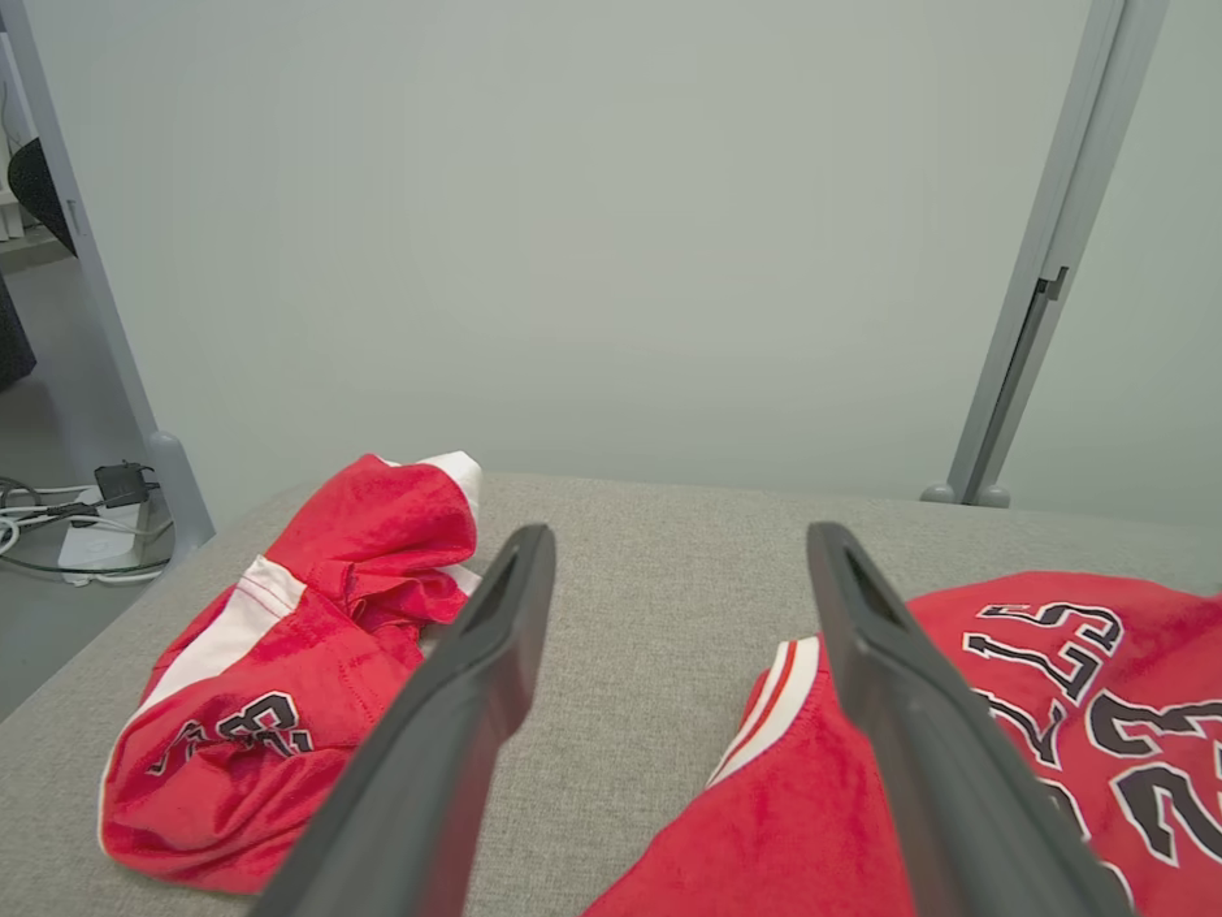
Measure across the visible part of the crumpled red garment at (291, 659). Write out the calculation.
True span ~ 19.6 cm
Endpoints: (141, 872), (434, 457)
Span in the image = sqrt((434 - 141)**2 + (872 - 457)**2) = 508 px
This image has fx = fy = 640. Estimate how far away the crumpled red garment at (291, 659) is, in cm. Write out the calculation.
Distance from the camera = focal length * true span / span in the image = 640 * 19.6 / 508 = 24.7 cm
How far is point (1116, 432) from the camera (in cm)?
74.1
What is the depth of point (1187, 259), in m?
0.641
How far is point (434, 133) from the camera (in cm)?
58.9
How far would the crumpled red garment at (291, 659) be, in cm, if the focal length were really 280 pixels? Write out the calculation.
Distance from the camera = focal length * true span / span in the image = 280 * 19.6 / 508 = 10.8 cm
